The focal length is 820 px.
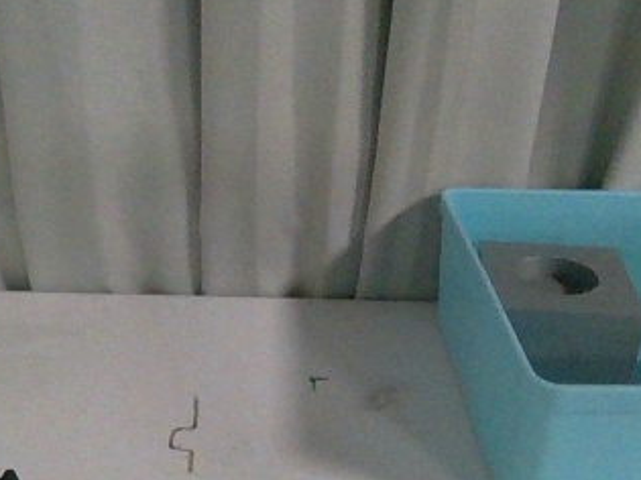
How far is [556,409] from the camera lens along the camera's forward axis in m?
0.38

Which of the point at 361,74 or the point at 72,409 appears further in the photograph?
the point at 361,74

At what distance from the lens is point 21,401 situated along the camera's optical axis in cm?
51.0

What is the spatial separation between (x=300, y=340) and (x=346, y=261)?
0.241 feet

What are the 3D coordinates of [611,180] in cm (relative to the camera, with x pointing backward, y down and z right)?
(-60.0, -4.2, 20.7)

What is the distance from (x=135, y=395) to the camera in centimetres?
52.1

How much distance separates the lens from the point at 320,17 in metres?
0.52

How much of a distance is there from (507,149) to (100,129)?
0.913 ft

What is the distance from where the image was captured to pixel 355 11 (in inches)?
20.53

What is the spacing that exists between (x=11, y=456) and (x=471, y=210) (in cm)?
34.6

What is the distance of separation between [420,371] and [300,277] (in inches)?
4.92

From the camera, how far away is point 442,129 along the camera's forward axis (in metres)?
0.56

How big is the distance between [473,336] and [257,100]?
0.20m

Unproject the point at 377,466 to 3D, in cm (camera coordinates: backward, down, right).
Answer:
(-47.3, 13.4, 3.3)

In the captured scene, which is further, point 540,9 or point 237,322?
point 237,322

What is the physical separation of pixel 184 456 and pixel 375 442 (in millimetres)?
117

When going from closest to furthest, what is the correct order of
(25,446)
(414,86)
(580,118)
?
(25,446), (414,86), (580,118)

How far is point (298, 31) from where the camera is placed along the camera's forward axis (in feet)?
1.72

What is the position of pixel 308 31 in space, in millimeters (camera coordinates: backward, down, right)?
(-527, -130, -9)

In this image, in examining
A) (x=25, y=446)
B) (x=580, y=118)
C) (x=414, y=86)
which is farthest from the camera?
(x=580, y=118)

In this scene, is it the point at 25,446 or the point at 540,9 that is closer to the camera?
the point at 25,446

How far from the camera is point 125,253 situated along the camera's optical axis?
1.986ft

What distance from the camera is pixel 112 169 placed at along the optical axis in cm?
56.6
